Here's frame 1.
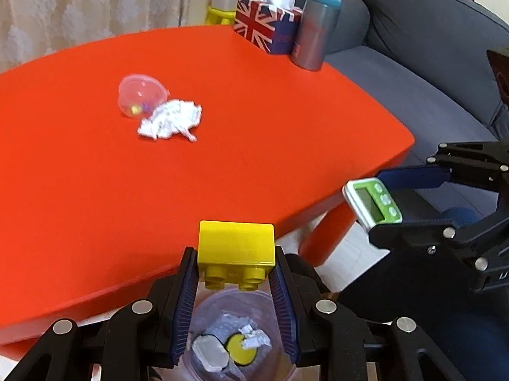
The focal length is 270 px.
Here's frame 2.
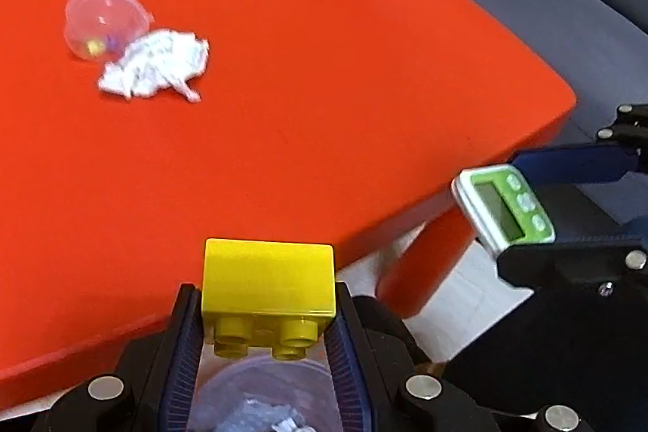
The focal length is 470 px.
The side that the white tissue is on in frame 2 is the left.
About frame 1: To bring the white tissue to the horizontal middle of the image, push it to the right.
